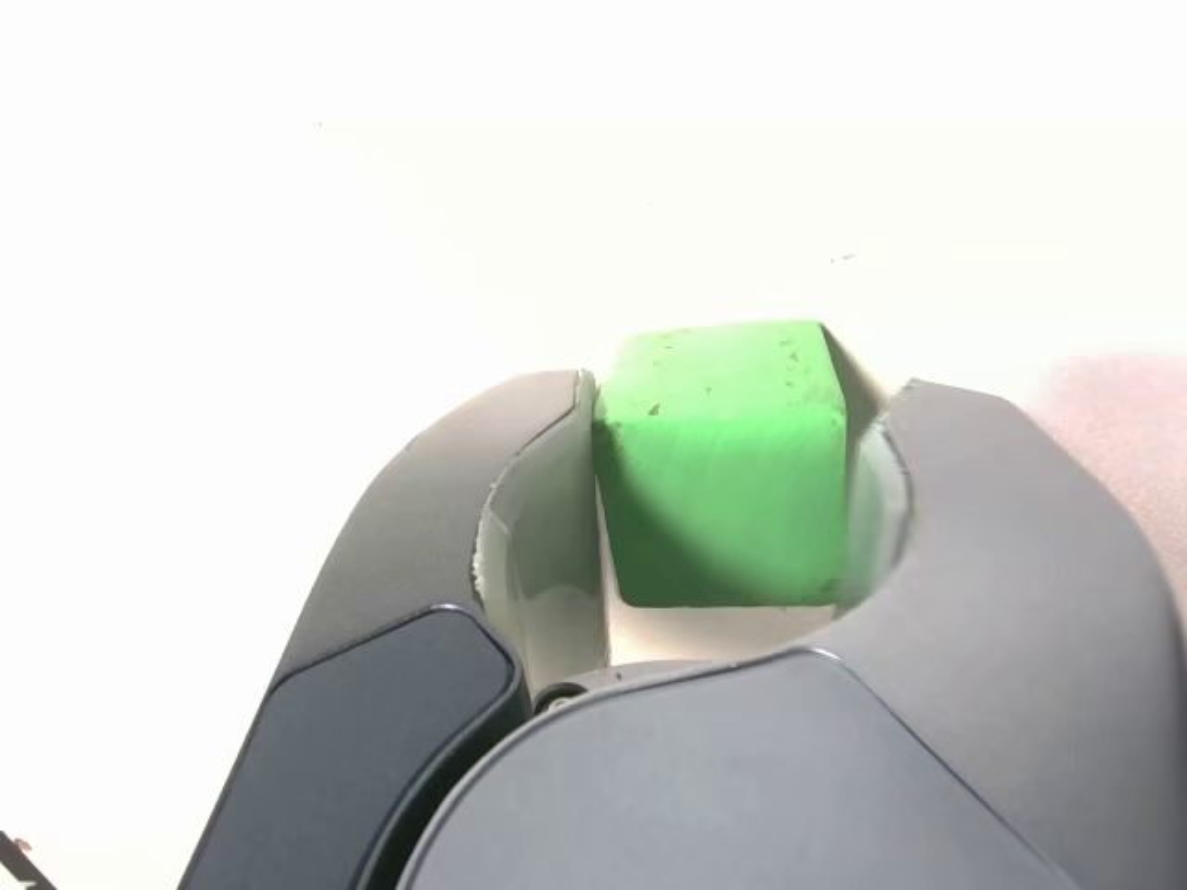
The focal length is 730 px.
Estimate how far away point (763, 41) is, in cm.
12.0
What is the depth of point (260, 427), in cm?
18.1
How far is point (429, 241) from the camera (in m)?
0.149
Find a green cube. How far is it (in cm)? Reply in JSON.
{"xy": [718, 421], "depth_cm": 10.6}
